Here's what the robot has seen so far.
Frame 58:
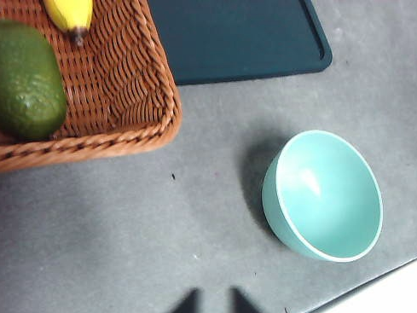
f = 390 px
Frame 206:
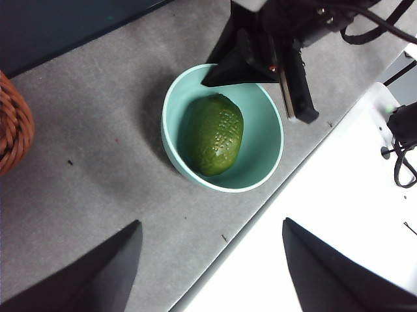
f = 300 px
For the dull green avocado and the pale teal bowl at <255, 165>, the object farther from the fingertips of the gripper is the pale teal bowl.
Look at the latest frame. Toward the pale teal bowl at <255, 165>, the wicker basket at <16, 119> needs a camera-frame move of 16 centimetres right, 3 centimetres down and 10 centimetres forward.
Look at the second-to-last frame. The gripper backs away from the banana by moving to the right.
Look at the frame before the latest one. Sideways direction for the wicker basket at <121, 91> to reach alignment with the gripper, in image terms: right.
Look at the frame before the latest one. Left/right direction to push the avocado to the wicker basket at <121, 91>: right.
